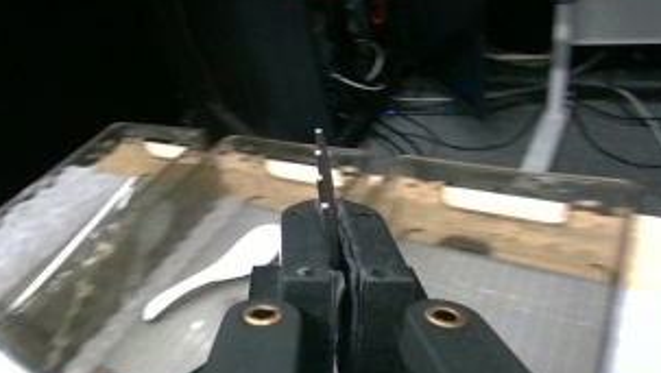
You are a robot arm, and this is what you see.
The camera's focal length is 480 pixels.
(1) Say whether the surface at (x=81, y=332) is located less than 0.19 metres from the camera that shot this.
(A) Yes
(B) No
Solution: (B) No
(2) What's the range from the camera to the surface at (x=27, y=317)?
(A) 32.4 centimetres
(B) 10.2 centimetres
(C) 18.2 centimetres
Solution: (A) 32.4 centimetres
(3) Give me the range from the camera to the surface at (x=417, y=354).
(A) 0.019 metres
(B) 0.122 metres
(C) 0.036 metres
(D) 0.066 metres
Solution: (D) 0.066 metres
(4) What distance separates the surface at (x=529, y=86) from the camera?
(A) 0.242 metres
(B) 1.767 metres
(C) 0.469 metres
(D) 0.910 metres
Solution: (B) 1.767 metres
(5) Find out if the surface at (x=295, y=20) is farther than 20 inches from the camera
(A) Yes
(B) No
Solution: (A) Yes
